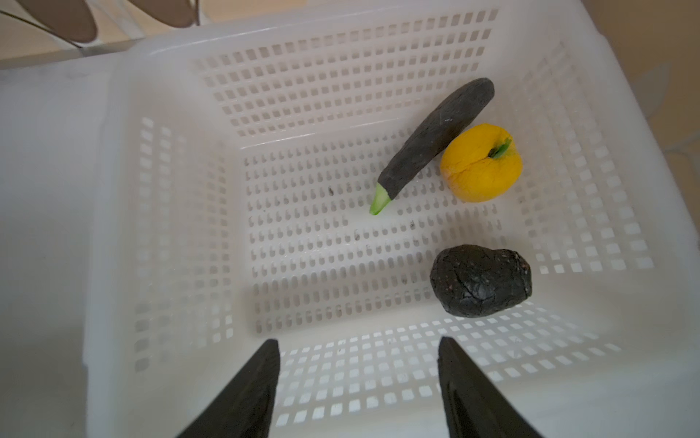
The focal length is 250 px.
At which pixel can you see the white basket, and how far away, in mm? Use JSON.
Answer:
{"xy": [113, 189], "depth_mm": 154}

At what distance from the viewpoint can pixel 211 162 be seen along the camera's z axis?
23.0cm

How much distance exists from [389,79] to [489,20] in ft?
0.287

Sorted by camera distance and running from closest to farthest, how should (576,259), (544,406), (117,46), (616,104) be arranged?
(544,406)
(616,104)
(576,259)
(117,46)

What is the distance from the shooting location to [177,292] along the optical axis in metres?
0.176

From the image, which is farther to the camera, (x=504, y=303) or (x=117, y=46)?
(x=117, y=46)

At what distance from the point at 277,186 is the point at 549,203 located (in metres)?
0.257

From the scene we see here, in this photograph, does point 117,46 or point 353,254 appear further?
point 117,46

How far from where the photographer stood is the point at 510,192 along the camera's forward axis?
0.247 m

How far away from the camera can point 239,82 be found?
212mm

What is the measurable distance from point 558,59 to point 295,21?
0.683ft

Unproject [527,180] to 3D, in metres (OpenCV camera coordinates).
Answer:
(0.159, -0.028, 0.233)

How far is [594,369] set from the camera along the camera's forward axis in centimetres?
13.4

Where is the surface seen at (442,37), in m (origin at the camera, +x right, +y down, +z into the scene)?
(0.069, -0.136, 0.204)

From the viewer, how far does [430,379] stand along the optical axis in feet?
0.498

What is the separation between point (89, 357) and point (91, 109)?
29.9 centimetres

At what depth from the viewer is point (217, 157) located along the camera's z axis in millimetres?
238

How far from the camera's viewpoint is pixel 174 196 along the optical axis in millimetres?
189
